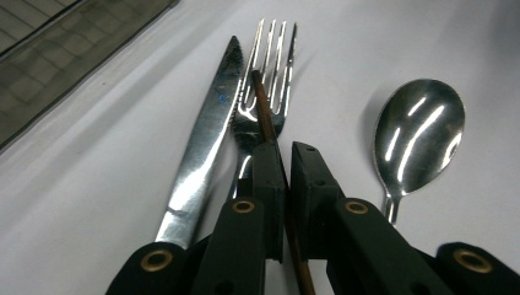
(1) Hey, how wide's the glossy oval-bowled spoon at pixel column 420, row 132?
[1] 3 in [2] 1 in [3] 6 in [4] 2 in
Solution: 4
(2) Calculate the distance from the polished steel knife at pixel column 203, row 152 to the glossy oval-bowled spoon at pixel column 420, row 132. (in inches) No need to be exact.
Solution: 4 in.
